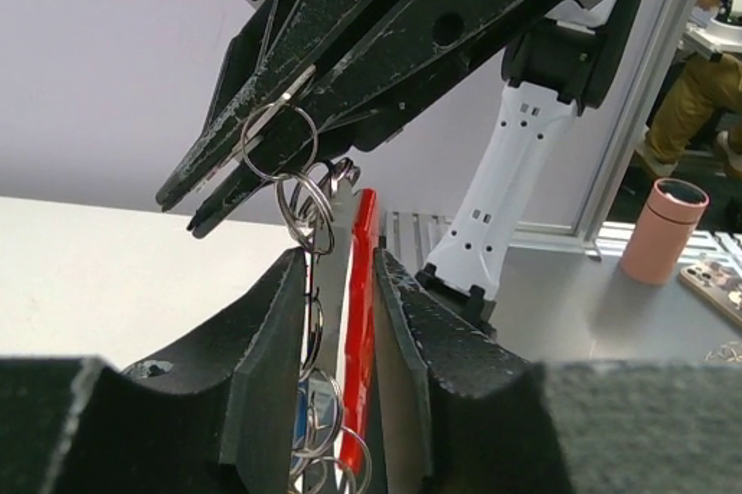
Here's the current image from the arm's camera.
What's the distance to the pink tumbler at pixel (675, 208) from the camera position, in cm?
Around 69.9 centimeters.
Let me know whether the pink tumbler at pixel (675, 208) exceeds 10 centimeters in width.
No
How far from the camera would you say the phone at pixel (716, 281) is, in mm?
The phone at pixel (716, 281) sits about 757 millimeters away.
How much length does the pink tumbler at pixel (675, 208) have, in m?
That's around 0.144 meters.
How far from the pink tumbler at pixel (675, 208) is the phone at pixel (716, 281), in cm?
Around 14.8 centimeters.
